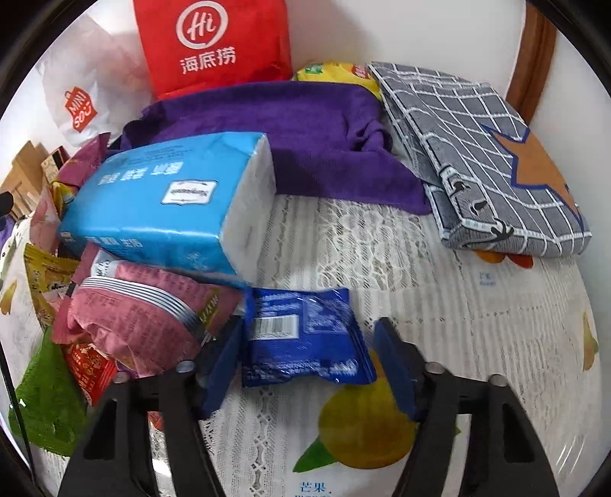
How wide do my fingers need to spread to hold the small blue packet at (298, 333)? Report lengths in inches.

Around 2.2 inches

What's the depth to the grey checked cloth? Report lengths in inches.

Around 8.6 inches

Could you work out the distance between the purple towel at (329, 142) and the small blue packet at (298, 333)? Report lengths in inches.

Around 7.0 inches

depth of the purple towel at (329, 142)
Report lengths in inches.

Around 8.0 inches

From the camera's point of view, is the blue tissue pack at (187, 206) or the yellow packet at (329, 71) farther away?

The yellow packet

